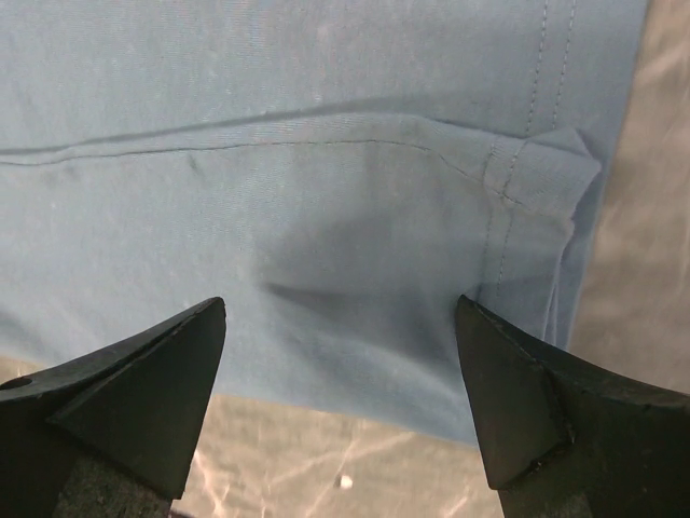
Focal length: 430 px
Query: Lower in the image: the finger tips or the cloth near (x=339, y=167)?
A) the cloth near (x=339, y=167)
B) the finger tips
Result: B
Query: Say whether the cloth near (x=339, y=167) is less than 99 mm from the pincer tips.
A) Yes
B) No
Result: A
